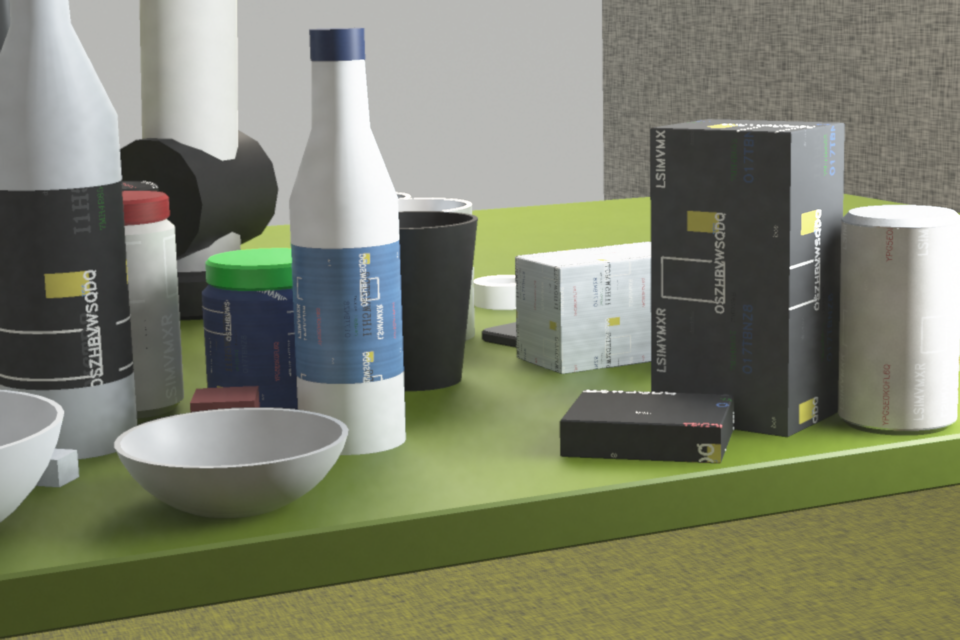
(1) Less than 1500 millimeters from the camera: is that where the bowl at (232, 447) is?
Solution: yes
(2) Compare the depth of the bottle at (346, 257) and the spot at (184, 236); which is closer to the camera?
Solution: bottle at (346, 257)
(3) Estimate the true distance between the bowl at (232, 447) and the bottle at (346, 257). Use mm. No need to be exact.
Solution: 118
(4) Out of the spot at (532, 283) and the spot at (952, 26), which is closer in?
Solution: spot at (532, 283)
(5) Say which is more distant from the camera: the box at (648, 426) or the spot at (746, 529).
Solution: spot at (746, 529)
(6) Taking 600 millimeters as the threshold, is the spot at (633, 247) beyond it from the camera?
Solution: yes
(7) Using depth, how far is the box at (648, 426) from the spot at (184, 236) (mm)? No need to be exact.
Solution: 543
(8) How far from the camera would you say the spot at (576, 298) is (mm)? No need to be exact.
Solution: 1112
